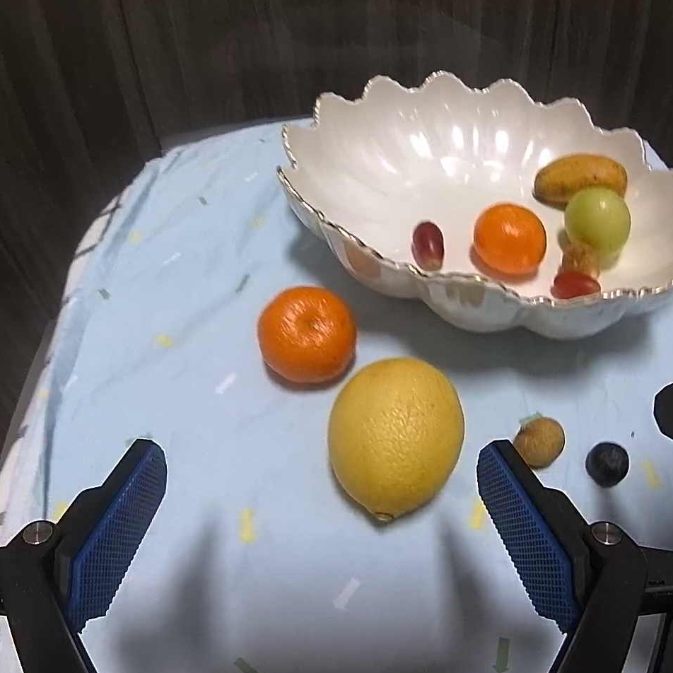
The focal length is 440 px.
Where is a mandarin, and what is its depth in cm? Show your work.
Position in the image: (305, 333)
Endpoints: (306, 285), (306, 387)
Apparent size = 387 - 285 = 102 px
Physical size ≈ 4.8 cm
Distance = focal length · physical size / apparent size = 440 · 4.8 / 102 = 20.7 cm
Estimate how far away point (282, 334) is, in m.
0.197
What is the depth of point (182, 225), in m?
0.312
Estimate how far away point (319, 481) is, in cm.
18.0
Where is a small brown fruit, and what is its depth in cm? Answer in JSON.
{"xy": [539, 442], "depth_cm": 16.8}
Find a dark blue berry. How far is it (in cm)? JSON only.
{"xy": [607, 463], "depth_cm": 16.1}
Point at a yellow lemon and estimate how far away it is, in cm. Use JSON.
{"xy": [395, 436], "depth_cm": 14.5}
